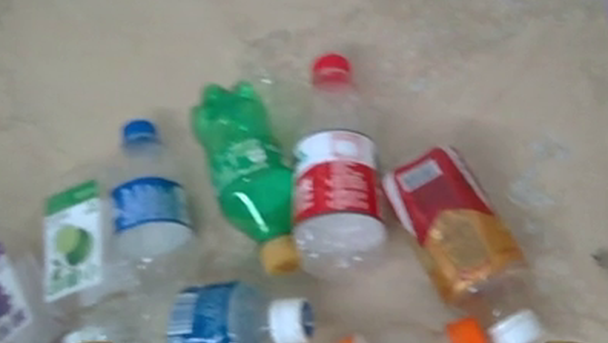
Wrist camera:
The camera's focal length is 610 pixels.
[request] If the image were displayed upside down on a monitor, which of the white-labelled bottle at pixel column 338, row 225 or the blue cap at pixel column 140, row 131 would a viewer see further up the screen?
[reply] the white-labelled bottle
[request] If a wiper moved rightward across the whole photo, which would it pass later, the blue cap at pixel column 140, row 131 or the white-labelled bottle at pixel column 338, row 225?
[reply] the white-labelled bottle
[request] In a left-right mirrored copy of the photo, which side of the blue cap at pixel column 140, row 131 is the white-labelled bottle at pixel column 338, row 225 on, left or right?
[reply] left
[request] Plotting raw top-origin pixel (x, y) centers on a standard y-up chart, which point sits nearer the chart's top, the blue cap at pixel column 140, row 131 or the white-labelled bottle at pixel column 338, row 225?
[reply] the white-labelled bottle
